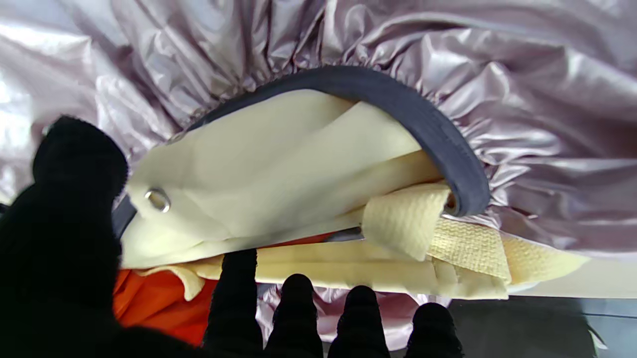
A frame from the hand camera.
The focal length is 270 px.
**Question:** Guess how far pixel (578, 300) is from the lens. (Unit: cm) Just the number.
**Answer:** 35.8

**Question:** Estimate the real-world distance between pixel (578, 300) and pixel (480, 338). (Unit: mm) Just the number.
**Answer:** 137

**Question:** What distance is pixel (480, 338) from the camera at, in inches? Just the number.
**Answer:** 16.2

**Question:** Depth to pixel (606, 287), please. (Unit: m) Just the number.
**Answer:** 0.306

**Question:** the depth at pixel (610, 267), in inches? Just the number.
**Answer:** 10.7

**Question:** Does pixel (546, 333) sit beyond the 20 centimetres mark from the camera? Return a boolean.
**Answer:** true

